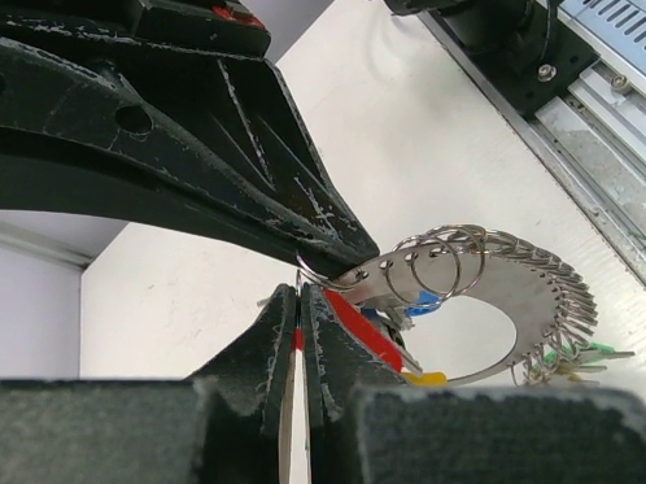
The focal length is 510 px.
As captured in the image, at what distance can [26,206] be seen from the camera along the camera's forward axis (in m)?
0.138

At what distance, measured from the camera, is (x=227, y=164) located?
13.9cm

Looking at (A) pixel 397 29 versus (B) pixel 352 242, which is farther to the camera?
(A) pixel 397 29

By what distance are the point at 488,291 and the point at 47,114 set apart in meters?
0.143

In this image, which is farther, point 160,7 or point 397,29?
point 397,29

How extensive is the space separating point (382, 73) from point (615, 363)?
364 millimetres

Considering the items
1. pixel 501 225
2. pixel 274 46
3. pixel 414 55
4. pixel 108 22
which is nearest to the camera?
pixel 108 22

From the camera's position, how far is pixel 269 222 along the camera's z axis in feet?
0.480

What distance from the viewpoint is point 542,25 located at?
42.5 cm

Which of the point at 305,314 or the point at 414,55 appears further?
the point at 414,55

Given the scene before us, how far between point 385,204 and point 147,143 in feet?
1.210

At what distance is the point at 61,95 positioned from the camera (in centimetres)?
11.9

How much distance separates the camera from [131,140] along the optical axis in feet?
0.431

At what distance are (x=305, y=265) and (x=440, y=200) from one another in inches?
12.36

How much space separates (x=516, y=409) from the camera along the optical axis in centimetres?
3.4

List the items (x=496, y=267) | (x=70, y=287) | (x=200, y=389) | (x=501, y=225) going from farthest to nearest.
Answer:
(x=70, y=287) → (x=501, y=225) → (x=496, y=267) → (x=200, y=389)

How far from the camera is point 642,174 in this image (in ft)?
1.144

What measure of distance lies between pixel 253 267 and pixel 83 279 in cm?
46.2

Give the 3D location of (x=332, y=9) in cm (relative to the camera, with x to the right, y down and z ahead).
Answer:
(1.2, -30.0, 65.0)

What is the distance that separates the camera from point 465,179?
437 mm

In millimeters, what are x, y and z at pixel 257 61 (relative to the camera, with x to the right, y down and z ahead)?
(-23, -62, 172)

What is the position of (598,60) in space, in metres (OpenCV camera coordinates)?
(0.213, -0.140, 0.396)

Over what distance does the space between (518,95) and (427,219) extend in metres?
0.127
